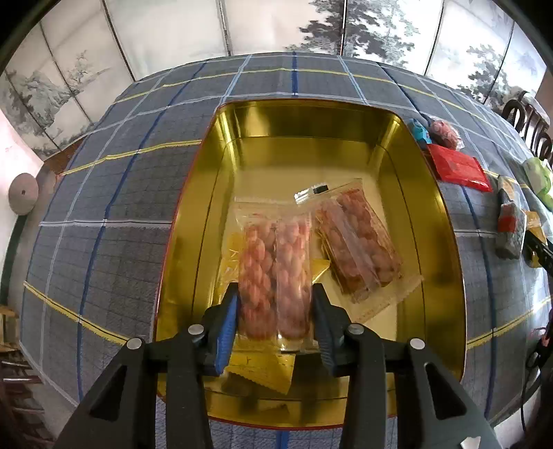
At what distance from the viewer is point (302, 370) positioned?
0.121m

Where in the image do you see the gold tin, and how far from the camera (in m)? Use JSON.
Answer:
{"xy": [194, 221], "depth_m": 0.142}

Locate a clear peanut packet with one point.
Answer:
[275,273]

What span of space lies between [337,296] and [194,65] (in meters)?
0.562

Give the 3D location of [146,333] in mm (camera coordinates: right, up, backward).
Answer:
(-102, -78, -132)

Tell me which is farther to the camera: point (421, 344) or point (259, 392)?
point (259, 392)

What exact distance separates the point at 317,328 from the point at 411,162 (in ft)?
0.516

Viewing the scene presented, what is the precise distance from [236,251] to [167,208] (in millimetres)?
93

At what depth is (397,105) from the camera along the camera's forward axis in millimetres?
249

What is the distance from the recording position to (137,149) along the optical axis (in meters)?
0.230

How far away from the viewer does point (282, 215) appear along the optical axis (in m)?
0.131

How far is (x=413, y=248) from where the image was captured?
0.151 meters

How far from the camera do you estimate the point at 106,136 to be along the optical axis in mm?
264

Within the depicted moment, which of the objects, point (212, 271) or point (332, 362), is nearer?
point (332, 362)

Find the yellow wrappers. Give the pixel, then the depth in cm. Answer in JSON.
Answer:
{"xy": [263, 370], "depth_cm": 11.5}

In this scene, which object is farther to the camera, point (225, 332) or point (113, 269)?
point (113, 269)

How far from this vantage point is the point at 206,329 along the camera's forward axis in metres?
0.075

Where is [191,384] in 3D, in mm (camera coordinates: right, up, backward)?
(-25, -44, -48)

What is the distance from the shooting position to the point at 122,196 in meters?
0.194

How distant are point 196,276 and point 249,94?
264 millimetres
